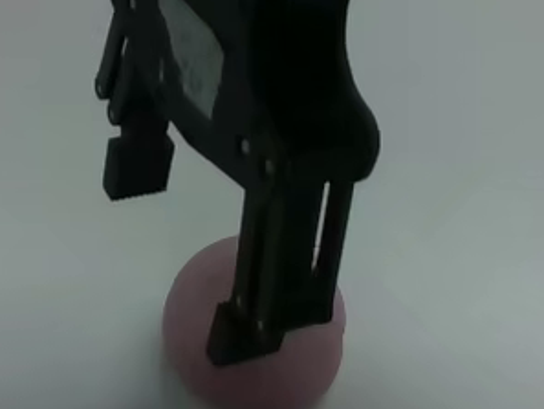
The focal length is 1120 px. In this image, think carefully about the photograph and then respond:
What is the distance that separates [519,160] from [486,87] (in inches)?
1.37

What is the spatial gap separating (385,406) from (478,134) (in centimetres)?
12.0

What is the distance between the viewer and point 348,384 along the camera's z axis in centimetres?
44.7

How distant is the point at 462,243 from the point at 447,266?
1.2cm

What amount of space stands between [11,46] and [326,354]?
0.199 m

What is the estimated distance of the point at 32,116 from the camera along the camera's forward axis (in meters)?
0.487

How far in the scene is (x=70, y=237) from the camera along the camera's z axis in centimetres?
46.9

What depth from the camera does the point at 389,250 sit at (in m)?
0.464

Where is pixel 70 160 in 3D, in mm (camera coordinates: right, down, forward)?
(-87, -19, 480)

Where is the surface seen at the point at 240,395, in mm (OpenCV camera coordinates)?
(-12, 74, 433)

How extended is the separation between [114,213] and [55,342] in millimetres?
60

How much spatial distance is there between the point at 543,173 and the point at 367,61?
86 mm

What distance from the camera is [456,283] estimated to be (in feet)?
1.505

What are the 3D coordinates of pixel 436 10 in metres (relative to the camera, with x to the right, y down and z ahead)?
(0.069, -0.083, 0.497)

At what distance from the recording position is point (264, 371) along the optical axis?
431 mm

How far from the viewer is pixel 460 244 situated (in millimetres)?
464

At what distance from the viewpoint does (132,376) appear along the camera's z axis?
45.0 cm

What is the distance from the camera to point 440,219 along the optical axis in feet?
1.532
